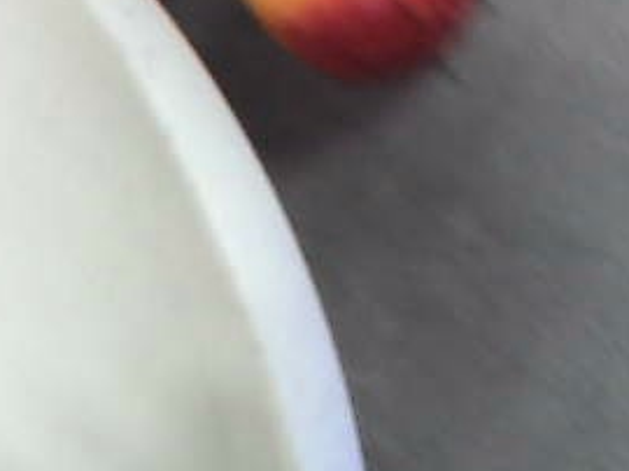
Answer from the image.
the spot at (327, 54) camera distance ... 332mm.
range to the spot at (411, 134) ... 355mm.
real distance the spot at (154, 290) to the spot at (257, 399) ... 23mm.
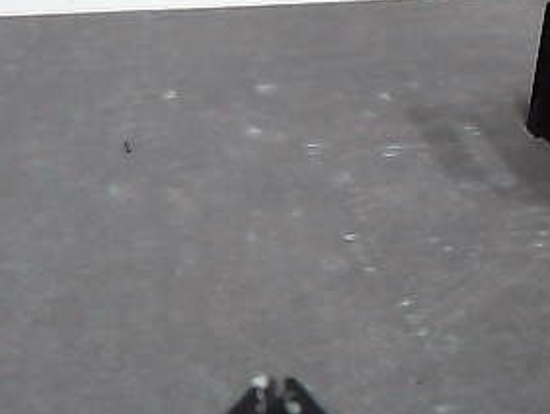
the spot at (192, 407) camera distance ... 321mm.
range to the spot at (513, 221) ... 438mm.
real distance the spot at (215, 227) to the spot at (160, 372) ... 111mm.
